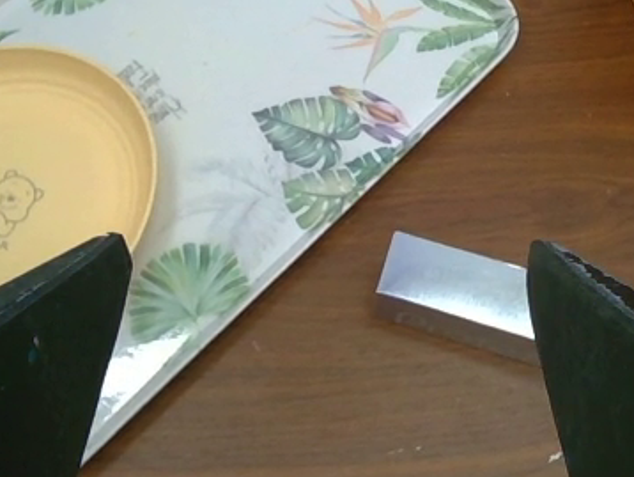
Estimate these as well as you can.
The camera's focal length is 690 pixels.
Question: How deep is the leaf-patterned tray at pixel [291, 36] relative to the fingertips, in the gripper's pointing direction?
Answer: 302 millimetres

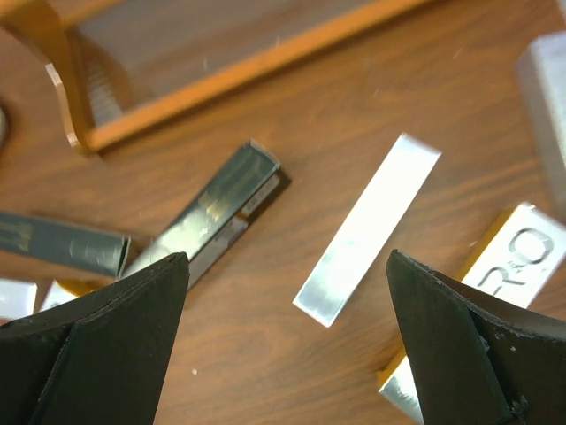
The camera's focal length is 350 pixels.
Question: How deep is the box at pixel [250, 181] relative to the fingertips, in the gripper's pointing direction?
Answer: 138 millimetres

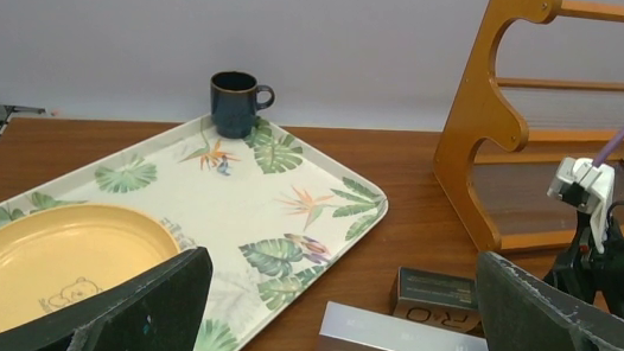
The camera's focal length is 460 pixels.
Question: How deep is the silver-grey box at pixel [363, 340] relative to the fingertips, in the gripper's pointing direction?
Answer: 92 millimetres

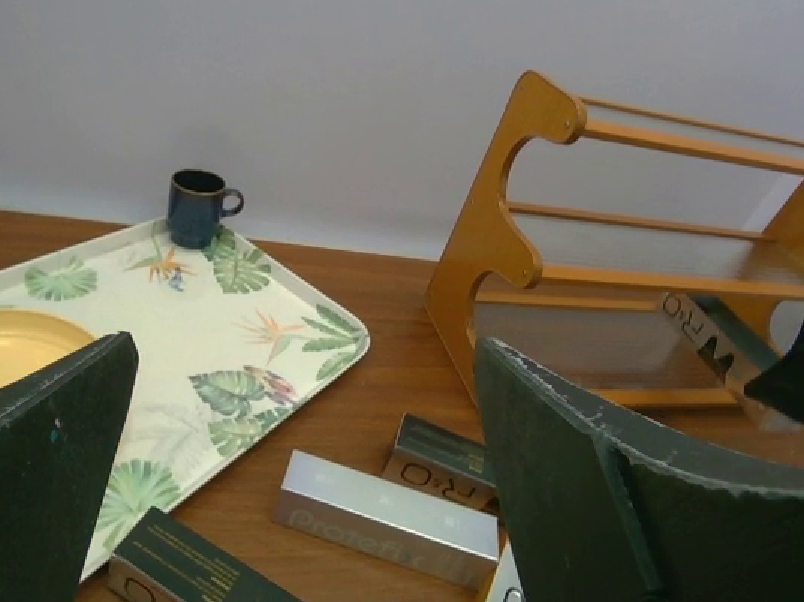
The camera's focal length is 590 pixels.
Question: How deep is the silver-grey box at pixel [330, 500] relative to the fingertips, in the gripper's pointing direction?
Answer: 70 millimetres

